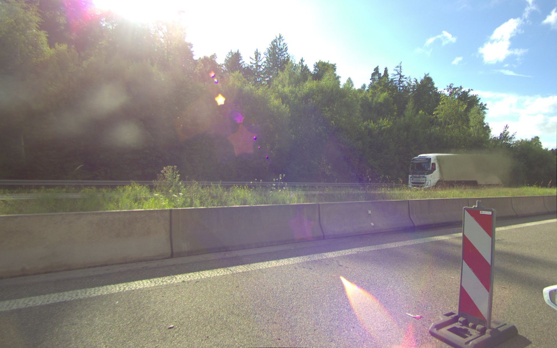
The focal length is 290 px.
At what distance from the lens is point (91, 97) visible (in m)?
23.7

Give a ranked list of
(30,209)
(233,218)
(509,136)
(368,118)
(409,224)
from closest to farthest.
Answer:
(30,209)
(233,218)
(409,224)
(368,118)
(509,136)

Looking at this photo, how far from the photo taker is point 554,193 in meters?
15.4

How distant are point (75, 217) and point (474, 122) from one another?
64.4 m

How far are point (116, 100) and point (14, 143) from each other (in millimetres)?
7570

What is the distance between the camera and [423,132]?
157 ft

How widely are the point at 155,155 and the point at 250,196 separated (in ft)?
66.4

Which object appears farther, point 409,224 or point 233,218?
point 409,224

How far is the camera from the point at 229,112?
2847 cm

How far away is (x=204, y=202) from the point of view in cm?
594

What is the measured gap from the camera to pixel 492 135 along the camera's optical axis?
57.4 meters

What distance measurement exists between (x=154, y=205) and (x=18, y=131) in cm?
2268

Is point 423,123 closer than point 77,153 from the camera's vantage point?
No

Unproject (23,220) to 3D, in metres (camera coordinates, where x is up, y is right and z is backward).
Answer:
(-0.64, -3.86, -4.29)

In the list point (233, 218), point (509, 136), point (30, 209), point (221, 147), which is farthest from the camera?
point (509, 136)

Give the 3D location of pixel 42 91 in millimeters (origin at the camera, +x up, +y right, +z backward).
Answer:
(5643, -16553, -19829)

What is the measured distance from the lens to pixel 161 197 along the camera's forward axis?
553 cm

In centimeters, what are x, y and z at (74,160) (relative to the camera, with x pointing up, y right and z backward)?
(118, -1588, -2199)

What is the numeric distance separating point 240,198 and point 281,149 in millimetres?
24599

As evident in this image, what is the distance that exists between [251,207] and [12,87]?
85.9 feet

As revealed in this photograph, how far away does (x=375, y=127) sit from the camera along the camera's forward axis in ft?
145

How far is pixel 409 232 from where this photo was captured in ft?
25.2

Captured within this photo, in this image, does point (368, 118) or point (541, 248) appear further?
point (368, 118)
